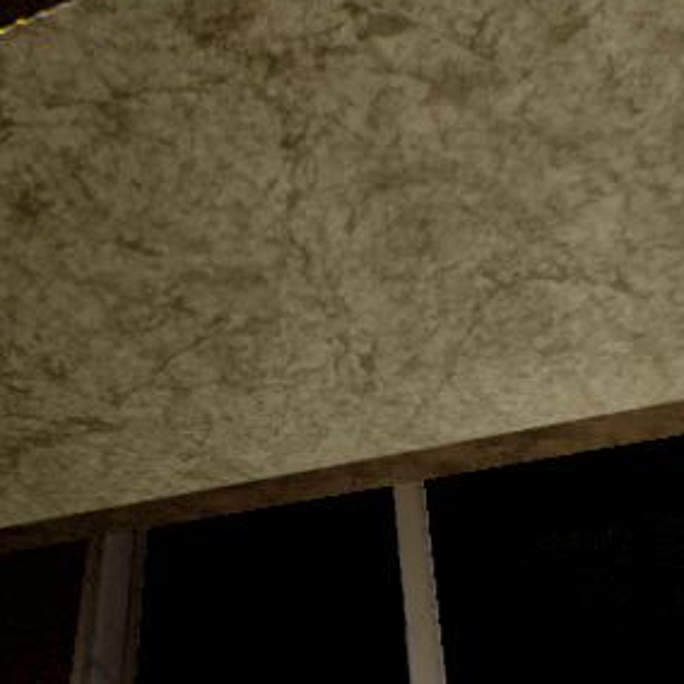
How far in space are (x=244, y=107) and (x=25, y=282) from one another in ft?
2.45

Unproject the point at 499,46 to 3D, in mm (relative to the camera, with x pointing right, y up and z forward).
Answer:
(281, 517, 1613)

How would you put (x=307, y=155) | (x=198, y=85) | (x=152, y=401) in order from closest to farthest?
(x=198, y=85) → (x=307, y=155) → (x=152, y=401)

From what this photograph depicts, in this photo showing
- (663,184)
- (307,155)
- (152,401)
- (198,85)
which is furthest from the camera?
(152,401)

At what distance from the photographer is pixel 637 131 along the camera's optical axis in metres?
1.77

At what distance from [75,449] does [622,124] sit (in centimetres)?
185

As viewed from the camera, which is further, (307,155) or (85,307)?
(85,307)

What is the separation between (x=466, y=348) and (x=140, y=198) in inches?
38.7

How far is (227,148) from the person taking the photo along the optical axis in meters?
1.73

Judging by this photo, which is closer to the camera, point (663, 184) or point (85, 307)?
point (663, 184)

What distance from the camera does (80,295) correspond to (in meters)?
2.02

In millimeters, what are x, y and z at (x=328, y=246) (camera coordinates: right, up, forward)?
(-42, 204, 1951)

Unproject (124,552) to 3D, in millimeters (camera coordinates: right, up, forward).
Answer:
(-937, -904, 3111)

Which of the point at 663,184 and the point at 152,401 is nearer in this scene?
the point at 663,184

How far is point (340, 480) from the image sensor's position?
2.80 metres

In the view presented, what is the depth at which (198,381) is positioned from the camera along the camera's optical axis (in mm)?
2312

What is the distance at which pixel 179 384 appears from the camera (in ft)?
7.60

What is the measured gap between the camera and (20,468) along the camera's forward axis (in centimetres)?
263

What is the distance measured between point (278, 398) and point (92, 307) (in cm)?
63

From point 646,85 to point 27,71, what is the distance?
1.19 meters

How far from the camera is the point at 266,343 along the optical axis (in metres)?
2.20

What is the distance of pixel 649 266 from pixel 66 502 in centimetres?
212

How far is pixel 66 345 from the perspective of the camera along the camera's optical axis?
84.9 inches
